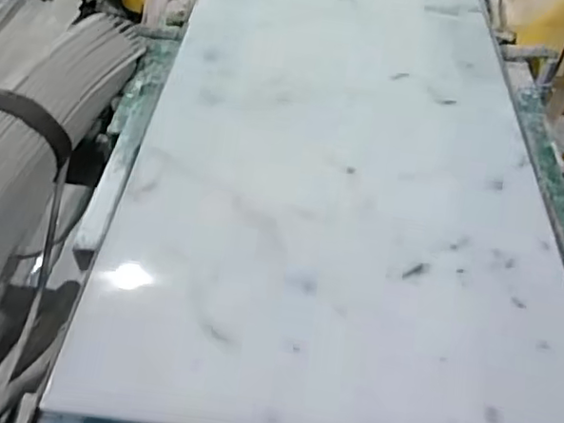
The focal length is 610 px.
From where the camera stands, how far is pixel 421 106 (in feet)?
3.462

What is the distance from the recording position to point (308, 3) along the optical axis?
4.170 feet

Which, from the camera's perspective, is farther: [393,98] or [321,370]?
[393,98]

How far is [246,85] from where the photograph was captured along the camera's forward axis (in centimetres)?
106.6

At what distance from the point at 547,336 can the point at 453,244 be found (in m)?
0.164

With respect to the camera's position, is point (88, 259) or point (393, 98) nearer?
point (88, 259)

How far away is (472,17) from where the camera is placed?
49.15 inches

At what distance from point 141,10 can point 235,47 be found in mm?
402

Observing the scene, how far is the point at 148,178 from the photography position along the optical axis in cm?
90.1

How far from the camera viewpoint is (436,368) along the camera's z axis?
2.358ft

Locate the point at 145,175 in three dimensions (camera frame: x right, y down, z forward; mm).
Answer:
(-204, -55, 906)

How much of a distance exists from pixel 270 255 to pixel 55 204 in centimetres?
52.3

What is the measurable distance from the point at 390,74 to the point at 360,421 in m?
0.649

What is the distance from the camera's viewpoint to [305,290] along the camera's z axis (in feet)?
2.510

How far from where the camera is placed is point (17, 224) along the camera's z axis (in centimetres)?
103.7

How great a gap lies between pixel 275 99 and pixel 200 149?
0.181m

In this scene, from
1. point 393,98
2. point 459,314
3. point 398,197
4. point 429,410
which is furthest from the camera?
point 393,98

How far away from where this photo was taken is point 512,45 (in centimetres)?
125.6

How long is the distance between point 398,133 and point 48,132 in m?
0.600

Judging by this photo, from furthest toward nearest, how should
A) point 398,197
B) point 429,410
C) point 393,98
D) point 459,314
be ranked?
point 393,98, point 398,197, point 459,314, point 429,410

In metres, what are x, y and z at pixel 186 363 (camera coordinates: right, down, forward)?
(-0.110, 0.171, 0.715)

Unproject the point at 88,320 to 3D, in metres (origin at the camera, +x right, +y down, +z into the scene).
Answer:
(-0.231, 0.128, 0.738)

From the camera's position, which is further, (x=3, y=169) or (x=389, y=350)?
(x=3, y=169)
